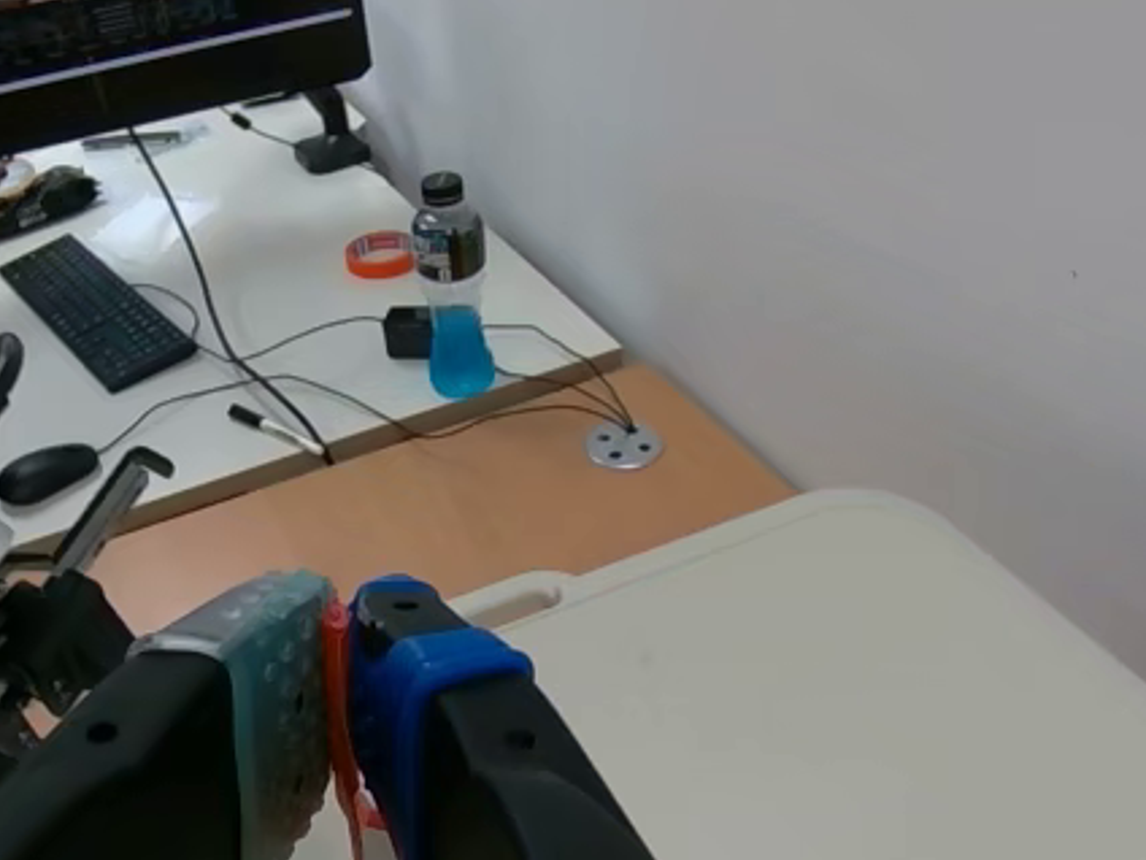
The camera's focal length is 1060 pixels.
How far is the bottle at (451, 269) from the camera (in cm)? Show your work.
True size ≈ 22.7 cm
Edges: (444, 173), (462, 397)
Size in pixels = √((462 − 444)² + (397 − 173)²) = 225 px
Distance = focal length × true size ÷ size in pixels = 1060 × 22.7 ÷ 225 = 106.9 cm
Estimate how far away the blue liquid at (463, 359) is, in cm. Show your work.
True size ≈ 9.2 cm
Edges: (463, 306), (463, 396)
Size in pixels = 396 − 306 = 90 px
Distance = focal length × true size ÷ size in pixels = 1060 × 9.2 ÷ 90 = 108.4 cm
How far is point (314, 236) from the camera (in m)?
1.40
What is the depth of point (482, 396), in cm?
109.6
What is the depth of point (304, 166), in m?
1.56
